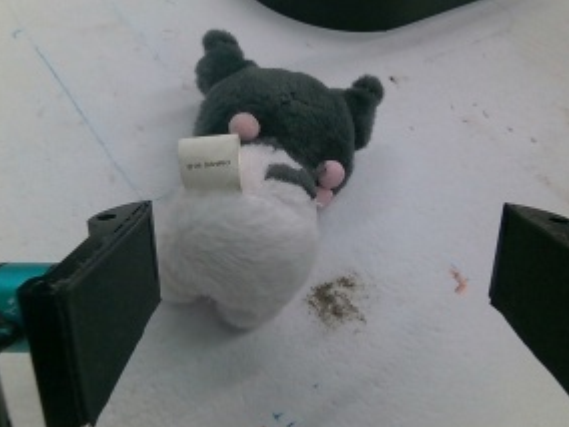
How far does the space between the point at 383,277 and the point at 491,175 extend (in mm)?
95

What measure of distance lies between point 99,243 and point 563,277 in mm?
85

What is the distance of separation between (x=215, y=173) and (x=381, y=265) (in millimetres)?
92

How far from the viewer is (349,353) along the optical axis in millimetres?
159

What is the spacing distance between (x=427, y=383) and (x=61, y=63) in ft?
0.770

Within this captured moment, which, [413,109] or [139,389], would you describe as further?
[413,109]

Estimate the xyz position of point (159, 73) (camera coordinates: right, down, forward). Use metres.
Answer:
(-0.069, -0.077, 0.237)

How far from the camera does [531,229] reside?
0.287 feet

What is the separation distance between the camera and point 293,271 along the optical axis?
5.12 inches

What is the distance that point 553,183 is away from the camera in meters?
0.232

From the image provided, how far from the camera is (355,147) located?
0.188m

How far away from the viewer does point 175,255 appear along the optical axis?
12.8 centimetres

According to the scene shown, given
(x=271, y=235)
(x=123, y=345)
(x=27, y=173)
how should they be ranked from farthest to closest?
(x=27, y=173), (x=271, y=235), (x=123, y=345)

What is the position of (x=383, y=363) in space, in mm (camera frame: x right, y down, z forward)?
(36, 55, 159)

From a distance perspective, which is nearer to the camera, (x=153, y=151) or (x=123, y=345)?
(x=123, y=345)

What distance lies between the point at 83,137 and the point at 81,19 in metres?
0.102

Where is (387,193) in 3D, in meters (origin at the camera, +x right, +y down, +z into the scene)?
(0.049, -0.010, 0.209)

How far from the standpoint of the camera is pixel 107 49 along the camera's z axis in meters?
0.244

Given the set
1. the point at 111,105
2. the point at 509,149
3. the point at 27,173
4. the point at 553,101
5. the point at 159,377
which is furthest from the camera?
the point at 553,101

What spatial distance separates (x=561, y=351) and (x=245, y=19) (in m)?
0.267

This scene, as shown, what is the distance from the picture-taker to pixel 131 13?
0.269 metres

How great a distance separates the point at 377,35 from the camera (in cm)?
29.6

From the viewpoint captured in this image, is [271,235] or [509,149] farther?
[509,149]
